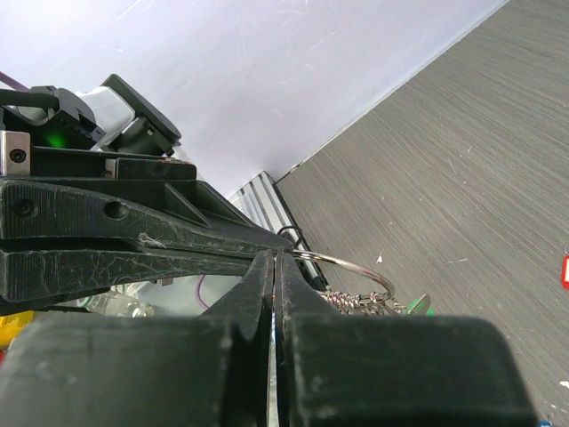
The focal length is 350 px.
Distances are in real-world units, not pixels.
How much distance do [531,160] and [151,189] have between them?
57.9 centimetres

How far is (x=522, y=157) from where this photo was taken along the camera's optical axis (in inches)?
21.34

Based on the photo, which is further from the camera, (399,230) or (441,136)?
(441,136)

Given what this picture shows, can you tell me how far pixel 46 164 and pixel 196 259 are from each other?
0.09 metres

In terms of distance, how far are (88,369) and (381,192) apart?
664mm

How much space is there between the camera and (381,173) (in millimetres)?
681

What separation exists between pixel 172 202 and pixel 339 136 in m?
0.66

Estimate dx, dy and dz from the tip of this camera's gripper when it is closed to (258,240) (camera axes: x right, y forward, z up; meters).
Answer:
(-0.008, 0.014, 0.007)

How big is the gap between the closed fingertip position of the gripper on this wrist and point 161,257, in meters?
0.05

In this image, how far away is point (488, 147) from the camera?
582 millimetres

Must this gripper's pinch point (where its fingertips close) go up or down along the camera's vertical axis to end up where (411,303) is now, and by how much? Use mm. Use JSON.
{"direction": "down", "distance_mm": 111}

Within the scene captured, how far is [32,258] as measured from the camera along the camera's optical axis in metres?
0.14

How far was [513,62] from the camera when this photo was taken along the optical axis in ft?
2.09

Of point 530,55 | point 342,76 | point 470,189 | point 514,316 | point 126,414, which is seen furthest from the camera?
point 342,76

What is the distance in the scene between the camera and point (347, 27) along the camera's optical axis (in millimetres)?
707

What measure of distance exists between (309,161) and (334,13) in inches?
11.95

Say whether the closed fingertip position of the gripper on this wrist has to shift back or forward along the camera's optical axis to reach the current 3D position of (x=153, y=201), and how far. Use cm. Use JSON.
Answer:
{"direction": "forward", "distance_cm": 3.5}

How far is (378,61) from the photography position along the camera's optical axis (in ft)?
2.55

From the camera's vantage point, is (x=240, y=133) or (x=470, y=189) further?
(x=240, y=133)

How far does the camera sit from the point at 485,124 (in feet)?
1.99

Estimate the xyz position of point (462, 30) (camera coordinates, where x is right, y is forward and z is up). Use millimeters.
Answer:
(398, 751, 406)

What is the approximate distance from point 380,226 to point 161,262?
523 mm

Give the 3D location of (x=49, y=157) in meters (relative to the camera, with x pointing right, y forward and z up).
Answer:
(-0.109, 0.164, 0.029)

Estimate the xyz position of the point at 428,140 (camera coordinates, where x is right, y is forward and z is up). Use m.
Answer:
(0.282, 0.657, 0.146)

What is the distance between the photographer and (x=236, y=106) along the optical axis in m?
0.75

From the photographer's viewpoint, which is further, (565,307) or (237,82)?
(237,82)

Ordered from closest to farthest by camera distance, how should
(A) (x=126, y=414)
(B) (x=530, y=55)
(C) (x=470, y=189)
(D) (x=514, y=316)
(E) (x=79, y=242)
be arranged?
(A) (x=126, y=414) → (E) (x=79, y=242) → (D) (x=514, y=316) → (C) (x=470, y=189) → (B) (x=530, y=55)
